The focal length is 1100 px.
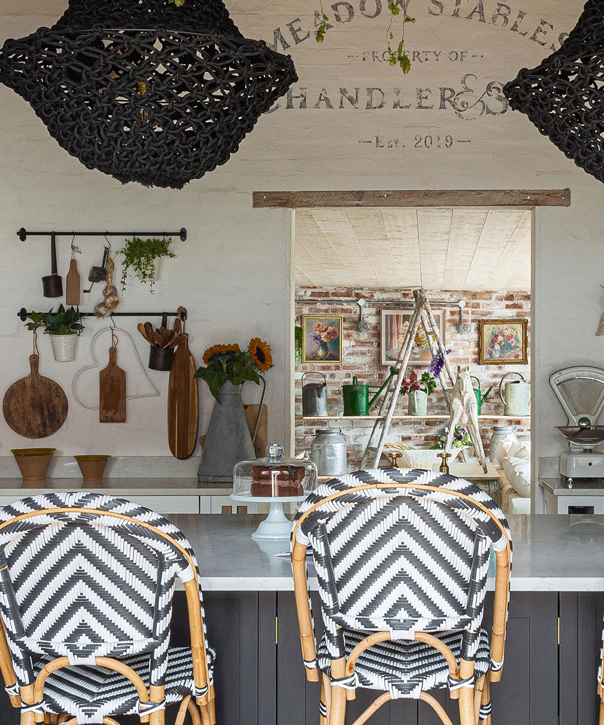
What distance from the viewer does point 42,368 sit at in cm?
576

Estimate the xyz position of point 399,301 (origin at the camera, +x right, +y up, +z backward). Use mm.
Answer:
(933, 581, -10498)

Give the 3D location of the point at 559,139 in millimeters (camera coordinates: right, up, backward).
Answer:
(623, 537, -2635)

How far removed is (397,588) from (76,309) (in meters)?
3.84

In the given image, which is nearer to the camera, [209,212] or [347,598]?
[347,598]

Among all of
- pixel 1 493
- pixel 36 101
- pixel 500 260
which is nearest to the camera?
pixel 36 101

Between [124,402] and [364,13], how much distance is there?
2316 millimetres

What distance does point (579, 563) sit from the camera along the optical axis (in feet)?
8.79

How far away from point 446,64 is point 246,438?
2.14m

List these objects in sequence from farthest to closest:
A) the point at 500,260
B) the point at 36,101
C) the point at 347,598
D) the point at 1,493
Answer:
the point at 500,260 → the point at 1,493 → the point at 36,101 → the point at 347,598

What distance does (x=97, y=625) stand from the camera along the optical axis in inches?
90.2

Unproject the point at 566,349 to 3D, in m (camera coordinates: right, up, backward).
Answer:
(1.35, 0.07, -5.53)

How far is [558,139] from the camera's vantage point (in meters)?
2.62

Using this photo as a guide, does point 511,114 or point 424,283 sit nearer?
point 511,114

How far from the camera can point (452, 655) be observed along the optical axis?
87.6 inches

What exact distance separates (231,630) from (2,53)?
1.50 meters

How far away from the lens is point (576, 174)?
5.50 meters

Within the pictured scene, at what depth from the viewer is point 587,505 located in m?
4.93

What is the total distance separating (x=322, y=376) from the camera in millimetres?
10573

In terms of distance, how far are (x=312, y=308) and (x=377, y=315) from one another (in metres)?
0.63

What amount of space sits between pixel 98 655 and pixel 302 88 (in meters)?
3.95

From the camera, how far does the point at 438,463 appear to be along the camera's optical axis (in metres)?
8.97

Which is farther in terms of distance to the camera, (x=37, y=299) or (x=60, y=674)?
(x=37, y=299)
